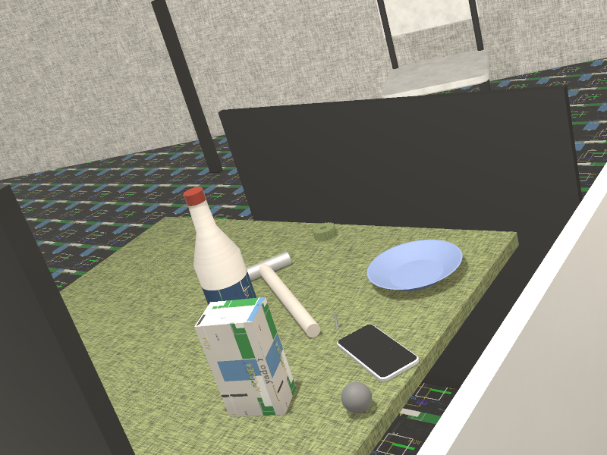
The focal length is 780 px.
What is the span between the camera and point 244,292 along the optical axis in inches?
47.57

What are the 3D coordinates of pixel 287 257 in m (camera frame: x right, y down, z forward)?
(-0.030, 0.059, 1.526)

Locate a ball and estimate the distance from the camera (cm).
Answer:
[356, 397], 105.4 cm

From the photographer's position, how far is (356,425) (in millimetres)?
1057

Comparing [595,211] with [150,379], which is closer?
[595,211]

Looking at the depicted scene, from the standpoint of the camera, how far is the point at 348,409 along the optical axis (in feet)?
3.486

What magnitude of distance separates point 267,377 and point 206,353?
9.3cm

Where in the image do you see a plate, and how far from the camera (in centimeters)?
[414,265], 139.7 centimeters

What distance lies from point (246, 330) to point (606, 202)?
1.612ft

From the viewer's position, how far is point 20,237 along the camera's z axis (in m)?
0.600

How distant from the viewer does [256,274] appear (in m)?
1.513

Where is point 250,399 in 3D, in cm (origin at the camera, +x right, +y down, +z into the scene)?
(-7.7, 24.7, 112.1)

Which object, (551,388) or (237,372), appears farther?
(237,372)

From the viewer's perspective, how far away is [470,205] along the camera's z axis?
1817 millimetres

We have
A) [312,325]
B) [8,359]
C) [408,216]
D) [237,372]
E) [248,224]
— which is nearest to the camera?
[8,359]

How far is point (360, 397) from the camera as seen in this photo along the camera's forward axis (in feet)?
3.459

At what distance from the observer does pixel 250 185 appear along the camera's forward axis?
2195mm

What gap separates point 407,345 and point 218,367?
0.958ft

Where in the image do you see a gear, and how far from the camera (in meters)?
[324,232], 1.586 meters

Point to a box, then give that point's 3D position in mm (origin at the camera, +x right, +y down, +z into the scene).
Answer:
(246, 357), at (-79, 181, 1085)

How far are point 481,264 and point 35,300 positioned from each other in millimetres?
894
